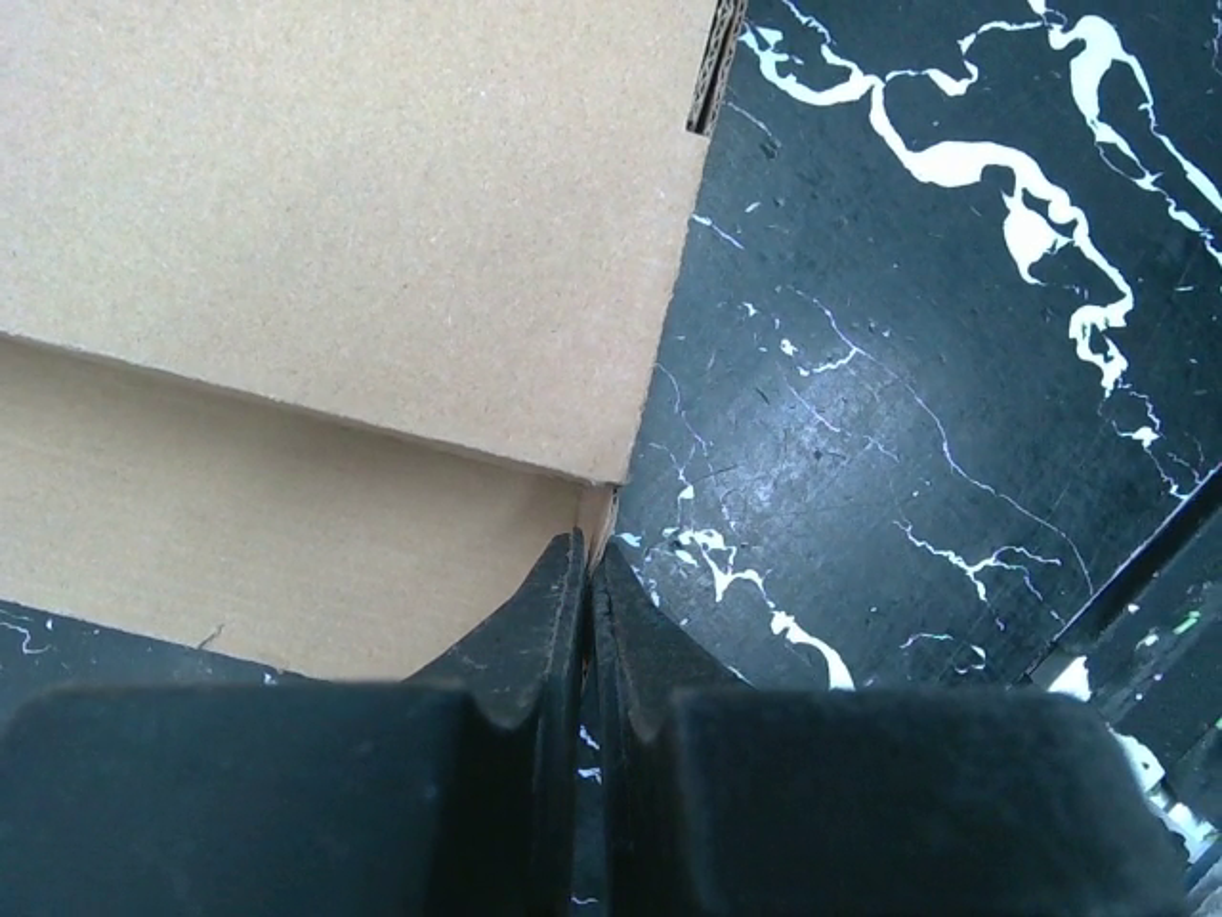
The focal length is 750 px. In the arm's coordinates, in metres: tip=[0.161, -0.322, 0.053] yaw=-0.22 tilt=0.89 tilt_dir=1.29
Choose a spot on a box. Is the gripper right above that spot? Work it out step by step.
Box: at (340, 262)
Where the gripper would land: (580, 542)
Gap right in the image ~ -0.041 m
Gap up in the image ~ 0.051 m
Image right, in the arm's axes = (cos(yaw), sin(yaw)) = (cos(-0.22), sin(-0.22)) = (0.976, -0.218)
Image up, in the arm's axes = (-sin(yaw), cos(yaw)) = (0.218, 0.976)
Move = gap right * image right + gap up * image up = -0.041 * (0.976, -0.218) + 0.051 * (0.218, 0.976) = (-0.029, 0.059) m
New position = tip + move = (0.161, -0.322) + (-0.029, 0.059) = (0.132, -0.263) m
Length of the move = sqrt((-0.029)**2 + 0.059**2) = 0.066 m
Lined up (within 0.02 m)? 0.066 >= 0.02, so no
